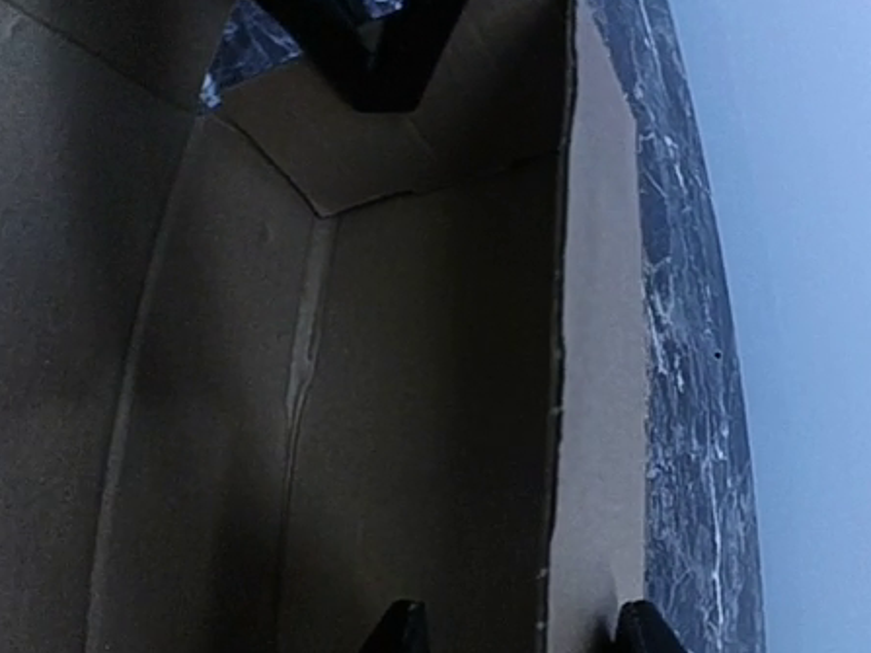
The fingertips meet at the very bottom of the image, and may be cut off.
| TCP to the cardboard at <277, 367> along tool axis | 7.7 cm |
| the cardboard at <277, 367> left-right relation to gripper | left |
